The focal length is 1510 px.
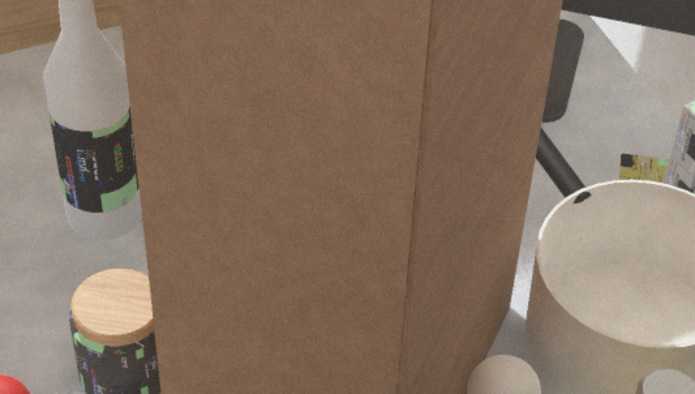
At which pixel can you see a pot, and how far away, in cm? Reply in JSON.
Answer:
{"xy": [633, 287], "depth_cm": 147.1}

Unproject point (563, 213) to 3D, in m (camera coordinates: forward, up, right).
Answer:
(1.406, -0.015, 0.203)

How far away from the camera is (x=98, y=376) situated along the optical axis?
1326 mm

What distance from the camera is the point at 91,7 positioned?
132.9cm

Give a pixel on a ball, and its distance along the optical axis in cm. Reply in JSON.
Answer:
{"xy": [503, 392], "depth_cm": 131.1}

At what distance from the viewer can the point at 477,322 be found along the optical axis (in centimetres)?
129.8

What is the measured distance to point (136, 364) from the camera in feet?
4.31

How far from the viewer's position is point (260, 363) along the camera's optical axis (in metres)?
1.12

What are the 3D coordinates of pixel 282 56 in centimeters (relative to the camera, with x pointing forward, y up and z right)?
(89.2, 8.2, -3.8)

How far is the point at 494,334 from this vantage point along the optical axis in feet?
4.65

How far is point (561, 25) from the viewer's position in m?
1.73

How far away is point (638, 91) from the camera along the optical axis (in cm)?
167.2
